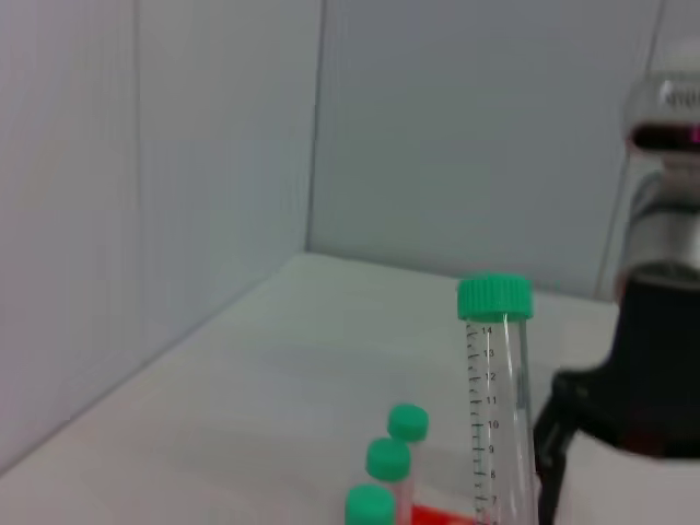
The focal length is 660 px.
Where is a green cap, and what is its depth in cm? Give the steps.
Pixel: (407, 426)
Edges: (388, 419), (428, 426)
Size in pixels = sqrt((428 - 388)^2 + (426 - 419)^2) = 41 px
Real size ≈ 2.0 cm
Distance from the camera = focal length * real size / size in pixels = 660 * 2.0 / 41 = 32.2 cm
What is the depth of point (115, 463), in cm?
46.0
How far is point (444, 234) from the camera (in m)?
0.850
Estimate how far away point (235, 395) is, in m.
0.551
